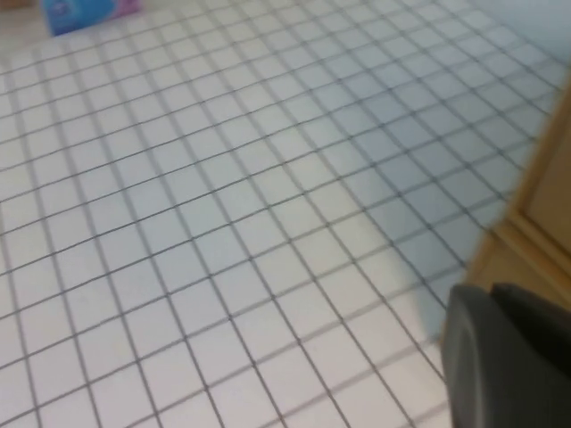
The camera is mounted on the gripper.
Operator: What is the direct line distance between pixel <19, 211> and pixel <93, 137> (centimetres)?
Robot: 12.3
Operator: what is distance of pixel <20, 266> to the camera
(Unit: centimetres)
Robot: 50.9
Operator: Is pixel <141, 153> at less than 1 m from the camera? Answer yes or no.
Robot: Yes.
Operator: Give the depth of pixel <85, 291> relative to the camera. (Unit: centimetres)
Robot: 48.5
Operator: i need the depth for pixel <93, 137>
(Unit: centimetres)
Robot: 62.9
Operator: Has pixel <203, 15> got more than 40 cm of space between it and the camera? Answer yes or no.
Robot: Yes.
